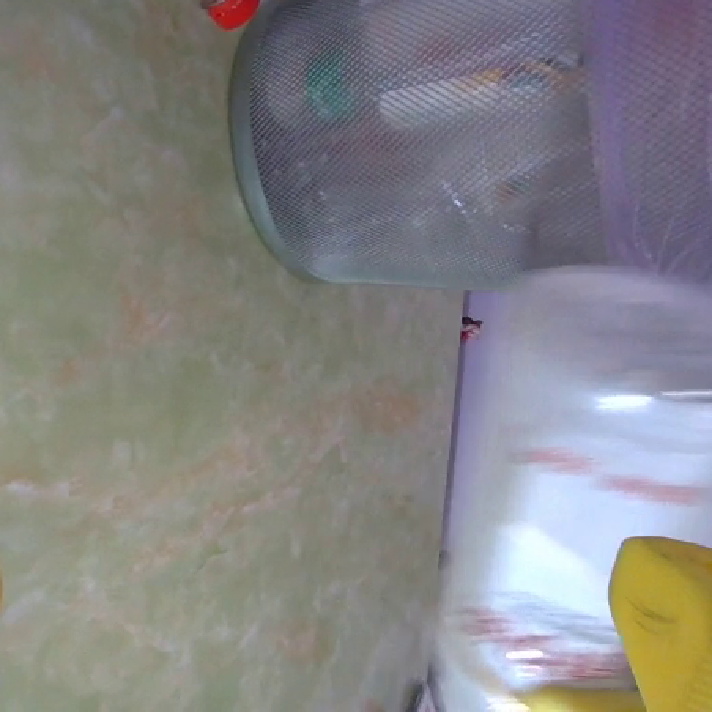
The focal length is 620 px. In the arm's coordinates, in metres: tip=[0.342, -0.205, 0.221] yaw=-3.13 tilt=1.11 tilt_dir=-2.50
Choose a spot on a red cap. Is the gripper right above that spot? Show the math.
Red cap: pixel (238, 10)
Where the gripper would land: left of the picture
Error right in the picture ≈ 0.178 m
Error up in the picture ≈ 0.218 m
Picture right, in the arm's axes = (cos(yaw), sin(yaw)) = (cos(-3.13), sin(-3.13)) = (-1.000, -0.012)
Picture up, in the arm's axes = (-sin(yaw), cos(yaw)) = (0.012, -1.000)
Move = error right × picture right + error up × picture up = 0.178 × (-1.000, -0.012) + 0.218 × (0.012, -1.000) = (-0.175, -0.220) m
Goal = tip + move = (0.342, -0.205) + (-0.175, -0.220) = (0.167, -0.425) m
Length of the move = √((-0.175)² + (-0.220)²) = 0.281 m
Lined up (within 0.02 m)? 0.281 ≥ 0.02, so no
